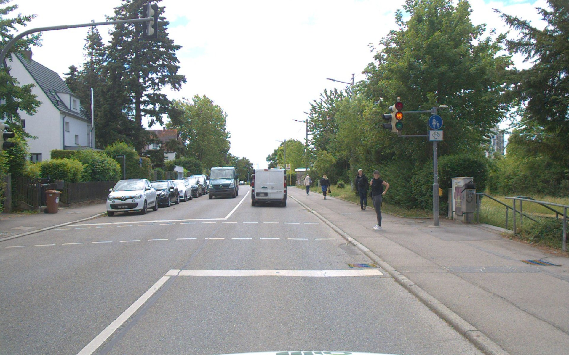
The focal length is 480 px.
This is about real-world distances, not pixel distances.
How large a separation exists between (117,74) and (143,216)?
113ft

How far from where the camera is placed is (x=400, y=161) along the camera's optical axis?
21.8 m

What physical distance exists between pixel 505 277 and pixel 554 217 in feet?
15.9

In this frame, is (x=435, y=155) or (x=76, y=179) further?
(x=76, y=179)

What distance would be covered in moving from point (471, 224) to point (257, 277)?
30.4 ft

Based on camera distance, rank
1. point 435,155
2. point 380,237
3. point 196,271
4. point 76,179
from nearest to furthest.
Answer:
point 196,271, point 380,237, point 435,155, point 76,179

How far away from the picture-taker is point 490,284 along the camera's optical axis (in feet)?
22.1

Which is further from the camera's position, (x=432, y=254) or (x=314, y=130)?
(x=314, y=130)

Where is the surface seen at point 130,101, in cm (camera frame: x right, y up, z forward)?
(-1769, 780, 5331)

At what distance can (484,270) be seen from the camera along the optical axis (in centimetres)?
770

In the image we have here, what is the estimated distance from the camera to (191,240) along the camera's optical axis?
1146 cm

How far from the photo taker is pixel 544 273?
24.5ft

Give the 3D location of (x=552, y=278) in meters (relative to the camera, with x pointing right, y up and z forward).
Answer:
(3.94, -1.48, 7.16)

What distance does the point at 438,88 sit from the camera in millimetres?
18557

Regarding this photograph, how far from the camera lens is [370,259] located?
9.04m

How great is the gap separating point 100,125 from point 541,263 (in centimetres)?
5027

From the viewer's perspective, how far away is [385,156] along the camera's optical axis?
2613cm

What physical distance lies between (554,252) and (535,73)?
13.6ft

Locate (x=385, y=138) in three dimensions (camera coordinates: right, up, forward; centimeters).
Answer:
(431, 155, 2147)

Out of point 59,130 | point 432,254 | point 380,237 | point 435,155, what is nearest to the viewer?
point 432,254

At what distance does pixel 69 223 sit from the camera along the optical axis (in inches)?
702

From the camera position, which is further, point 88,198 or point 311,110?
point 311,110

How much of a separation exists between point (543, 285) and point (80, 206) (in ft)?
75.2
